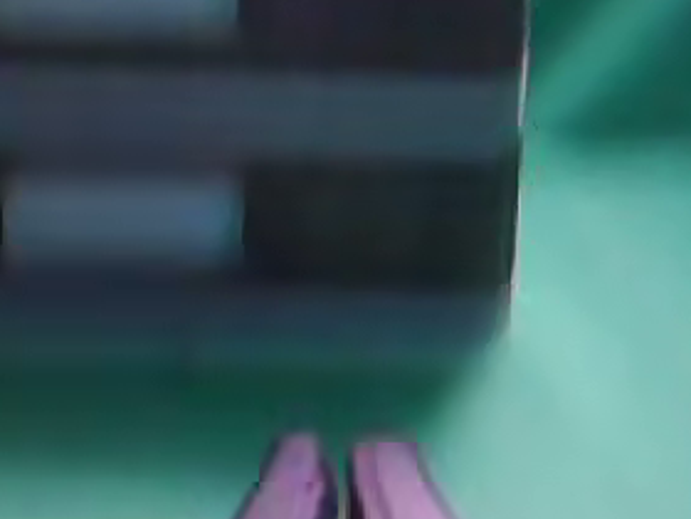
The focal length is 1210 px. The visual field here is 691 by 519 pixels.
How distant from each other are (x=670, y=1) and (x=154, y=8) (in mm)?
338

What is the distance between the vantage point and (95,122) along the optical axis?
51.1 cm

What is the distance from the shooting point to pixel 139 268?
536 mm

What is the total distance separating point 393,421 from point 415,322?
0.186 ft

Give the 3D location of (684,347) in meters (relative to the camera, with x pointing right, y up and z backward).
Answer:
(0.148, -0.038, -0.533)

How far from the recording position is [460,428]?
1.588 feet

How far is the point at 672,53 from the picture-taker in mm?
702

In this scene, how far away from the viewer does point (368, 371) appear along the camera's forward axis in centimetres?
52.0

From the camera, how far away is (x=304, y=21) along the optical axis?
18.91 inches

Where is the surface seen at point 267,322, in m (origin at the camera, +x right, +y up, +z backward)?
(-0.034, -0.028, -0.539)

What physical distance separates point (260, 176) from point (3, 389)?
0.140 metres

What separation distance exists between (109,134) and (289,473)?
424mm

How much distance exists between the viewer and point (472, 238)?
513 mm

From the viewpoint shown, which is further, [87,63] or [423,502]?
[87,63]

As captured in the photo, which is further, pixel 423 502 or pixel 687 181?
pixel 687 181

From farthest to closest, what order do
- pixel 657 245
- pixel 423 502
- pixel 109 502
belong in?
pixel 657 245 → pixel 109 502 → pixel 423 502

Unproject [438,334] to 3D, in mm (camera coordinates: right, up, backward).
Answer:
(40, -33, -533)

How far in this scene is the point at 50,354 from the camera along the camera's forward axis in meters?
0.542

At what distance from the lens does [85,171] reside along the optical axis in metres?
0.523

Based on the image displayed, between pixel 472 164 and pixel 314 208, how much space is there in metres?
0.070

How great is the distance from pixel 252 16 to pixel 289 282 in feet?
0.392

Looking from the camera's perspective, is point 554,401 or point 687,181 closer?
point 554,401

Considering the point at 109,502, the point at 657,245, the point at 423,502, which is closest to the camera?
the point at 423,502
